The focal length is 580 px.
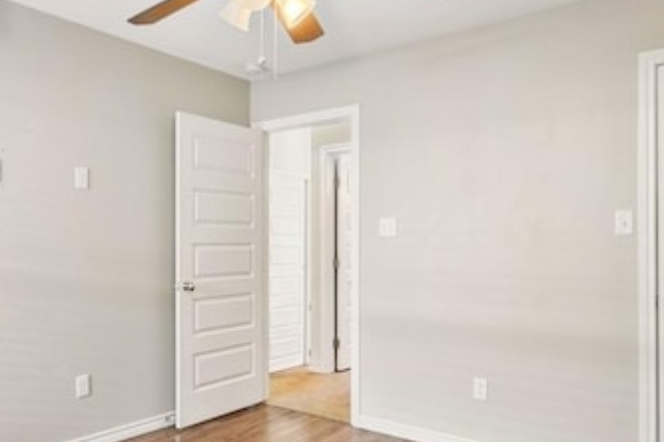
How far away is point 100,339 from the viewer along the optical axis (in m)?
3.21

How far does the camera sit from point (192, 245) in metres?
3.65

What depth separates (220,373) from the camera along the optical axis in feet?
12.5

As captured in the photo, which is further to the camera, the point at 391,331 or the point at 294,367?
the point at 294,367

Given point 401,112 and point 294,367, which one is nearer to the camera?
point 401,112

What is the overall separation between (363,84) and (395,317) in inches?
58.5

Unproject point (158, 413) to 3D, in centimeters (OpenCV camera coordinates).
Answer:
(-111, 122, 352)

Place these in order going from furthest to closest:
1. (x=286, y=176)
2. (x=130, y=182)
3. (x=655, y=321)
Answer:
1. (x=286, y=176)
2. (x=130, y=182)
3. (x=655, y=321)

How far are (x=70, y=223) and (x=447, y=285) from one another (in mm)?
2158

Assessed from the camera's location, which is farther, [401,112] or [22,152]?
[401,112]

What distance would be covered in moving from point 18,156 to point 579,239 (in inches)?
113

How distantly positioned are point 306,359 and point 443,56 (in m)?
3.28

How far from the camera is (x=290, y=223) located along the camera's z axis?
5.53 meters

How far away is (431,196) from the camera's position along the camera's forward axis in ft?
11.5

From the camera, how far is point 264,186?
14.0 ft

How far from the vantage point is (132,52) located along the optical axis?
348 cm

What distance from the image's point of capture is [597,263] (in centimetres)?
297

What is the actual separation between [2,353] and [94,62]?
1.68 metres

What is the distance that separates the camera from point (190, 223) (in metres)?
3.64

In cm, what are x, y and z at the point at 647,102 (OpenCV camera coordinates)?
(143, -53, 287)

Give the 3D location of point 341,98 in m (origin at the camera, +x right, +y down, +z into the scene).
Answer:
(0.05, -0.79, 3.88)

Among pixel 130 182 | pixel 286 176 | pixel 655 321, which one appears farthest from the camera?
pixel 286 176

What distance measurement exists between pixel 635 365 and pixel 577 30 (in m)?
1.66
